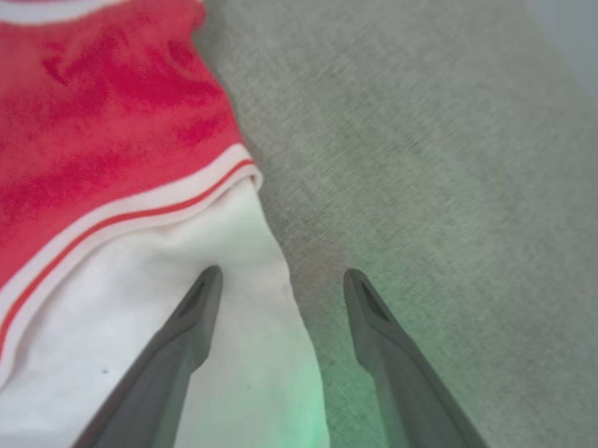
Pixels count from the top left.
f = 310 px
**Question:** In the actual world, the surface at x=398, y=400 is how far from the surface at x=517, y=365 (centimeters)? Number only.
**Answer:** 13.0

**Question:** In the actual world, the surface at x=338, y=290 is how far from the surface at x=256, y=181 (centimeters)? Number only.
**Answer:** 5.7

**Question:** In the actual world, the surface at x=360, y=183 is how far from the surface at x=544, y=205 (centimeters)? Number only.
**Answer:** 10.8

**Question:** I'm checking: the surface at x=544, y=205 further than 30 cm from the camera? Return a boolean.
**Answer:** False

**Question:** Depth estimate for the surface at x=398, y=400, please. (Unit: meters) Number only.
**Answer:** 0.065

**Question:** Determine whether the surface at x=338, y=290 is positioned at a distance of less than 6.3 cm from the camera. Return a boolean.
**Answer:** False

